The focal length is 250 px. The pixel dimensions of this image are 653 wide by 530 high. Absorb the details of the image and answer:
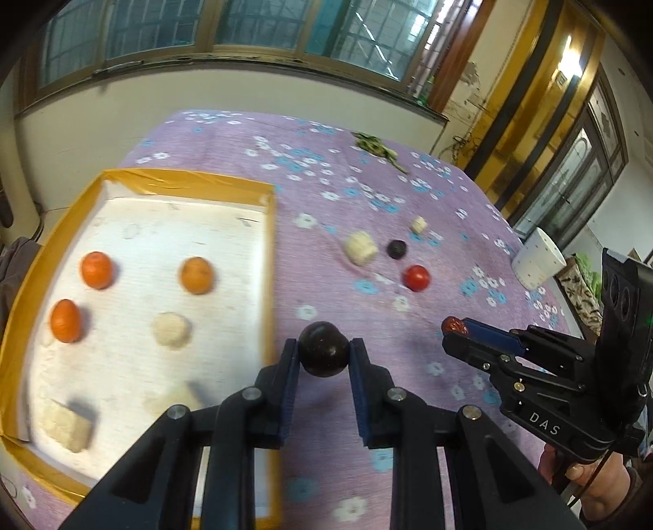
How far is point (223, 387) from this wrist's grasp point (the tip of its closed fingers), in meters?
0.09

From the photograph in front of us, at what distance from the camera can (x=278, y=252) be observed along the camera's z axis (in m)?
0.26

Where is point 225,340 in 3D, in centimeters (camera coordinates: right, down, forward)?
(-7.7, 4.7, 18.4)

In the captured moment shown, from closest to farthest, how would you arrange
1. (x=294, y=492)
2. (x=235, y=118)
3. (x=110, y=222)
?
(x=294, y=492)
(x=110, y=222)
(x=235, y=118)

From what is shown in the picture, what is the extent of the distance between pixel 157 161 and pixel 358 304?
365mm

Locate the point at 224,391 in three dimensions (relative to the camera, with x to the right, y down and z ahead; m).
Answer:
(-0.071, 0.081, 0.160)

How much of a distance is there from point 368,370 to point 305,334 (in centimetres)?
3.9

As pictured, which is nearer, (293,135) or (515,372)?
(515,372)

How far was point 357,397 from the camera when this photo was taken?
83mm

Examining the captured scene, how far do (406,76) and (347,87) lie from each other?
0.40 metres

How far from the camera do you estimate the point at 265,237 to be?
26.3 cm

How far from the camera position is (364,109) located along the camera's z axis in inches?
41.74

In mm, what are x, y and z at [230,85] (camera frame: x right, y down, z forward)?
(-423, -898, 838)

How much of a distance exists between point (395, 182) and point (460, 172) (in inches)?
17.12

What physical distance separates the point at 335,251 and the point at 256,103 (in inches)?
43.31

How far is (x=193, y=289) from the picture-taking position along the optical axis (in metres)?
0.19

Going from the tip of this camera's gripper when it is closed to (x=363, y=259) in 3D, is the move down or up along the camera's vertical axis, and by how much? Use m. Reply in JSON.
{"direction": "up", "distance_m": 0.057}

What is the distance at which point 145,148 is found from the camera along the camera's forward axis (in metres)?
0.31

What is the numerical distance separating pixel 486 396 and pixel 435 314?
11.8 centimetres

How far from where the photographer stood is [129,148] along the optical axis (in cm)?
90.1

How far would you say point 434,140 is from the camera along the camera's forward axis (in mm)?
1248

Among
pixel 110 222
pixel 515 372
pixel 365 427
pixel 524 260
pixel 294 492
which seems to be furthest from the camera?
pixel 524 260

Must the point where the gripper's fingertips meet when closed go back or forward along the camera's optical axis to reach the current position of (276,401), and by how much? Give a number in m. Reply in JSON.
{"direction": "back", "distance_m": 0.053}

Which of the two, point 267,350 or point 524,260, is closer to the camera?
point 267,350

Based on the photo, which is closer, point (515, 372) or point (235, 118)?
point (515, 372)

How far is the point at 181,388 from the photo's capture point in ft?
0.49

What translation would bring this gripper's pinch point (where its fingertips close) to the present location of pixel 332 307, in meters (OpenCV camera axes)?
(0.010, -0.009, 0.105)
